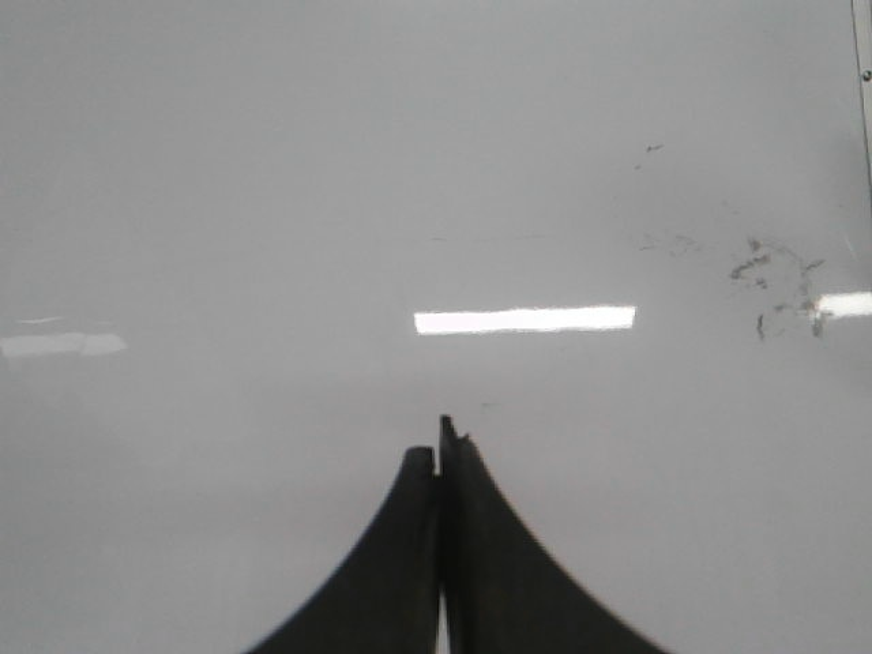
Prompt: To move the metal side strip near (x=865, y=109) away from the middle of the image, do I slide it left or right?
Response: Right.

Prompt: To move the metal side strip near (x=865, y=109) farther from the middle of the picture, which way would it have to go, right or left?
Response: Right.

